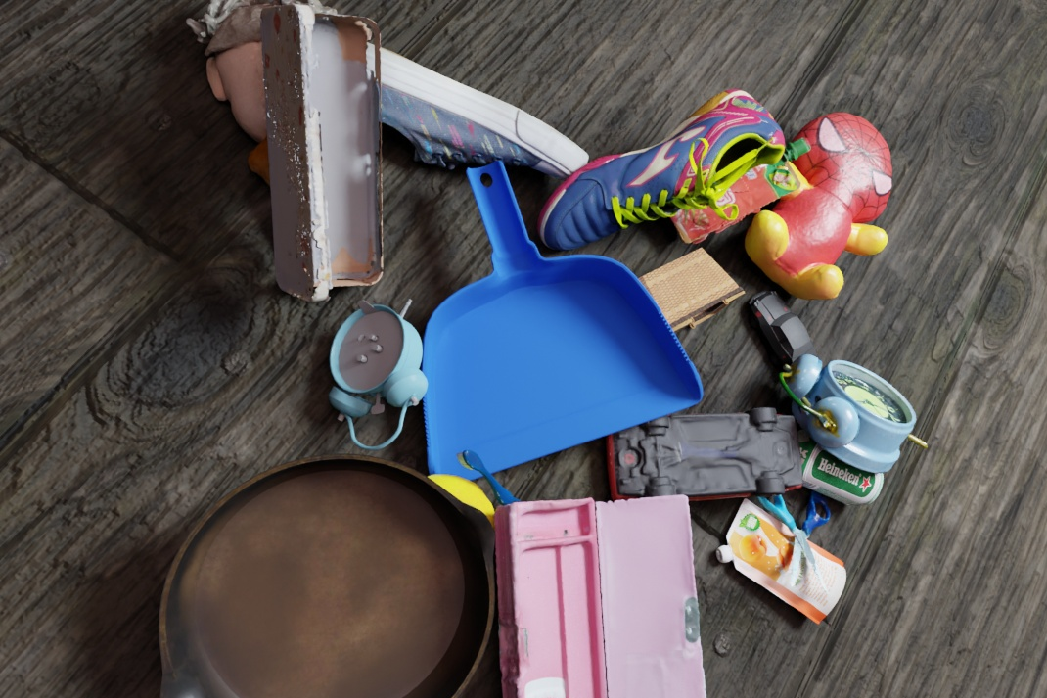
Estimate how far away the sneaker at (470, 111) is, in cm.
81.7
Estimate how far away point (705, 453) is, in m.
0.806
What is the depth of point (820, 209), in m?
0.898
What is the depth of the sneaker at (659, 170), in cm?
82.3
